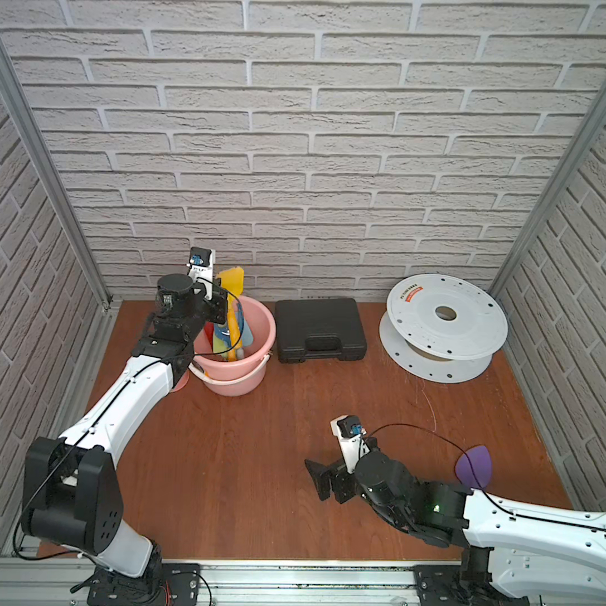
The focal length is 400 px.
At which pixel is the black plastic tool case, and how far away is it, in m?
(333, 328), 1.099 m
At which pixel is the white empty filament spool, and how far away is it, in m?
(445, 329), 1.038 m
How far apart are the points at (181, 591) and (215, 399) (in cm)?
41.1
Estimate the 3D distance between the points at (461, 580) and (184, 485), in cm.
55.7
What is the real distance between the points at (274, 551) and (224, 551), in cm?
9.9
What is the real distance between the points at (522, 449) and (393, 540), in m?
0.386
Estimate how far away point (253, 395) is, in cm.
101.2
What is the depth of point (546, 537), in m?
0.494
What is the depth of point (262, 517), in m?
0.838
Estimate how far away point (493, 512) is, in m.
0.534
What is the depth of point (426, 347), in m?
0.994
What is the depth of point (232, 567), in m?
0.785
